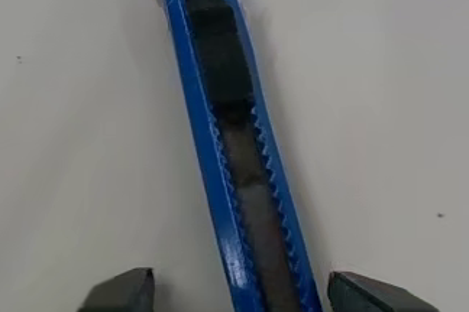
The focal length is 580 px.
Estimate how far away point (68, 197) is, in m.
0.11
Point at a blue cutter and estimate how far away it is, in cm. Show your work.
Position in the image: (262, 252)
Edges: (223, 261), (302, 241)
Size in the image = √((302 - 223)² + (261 - 241)²) = 81 px
Physical size ≈ 1.5 cm
Depth = focal length · physical size / size in the image = 580 · 1.5 / 81 = 10.7 cm
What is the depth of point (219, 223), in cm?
10.0
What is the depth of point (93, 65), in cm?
11.3
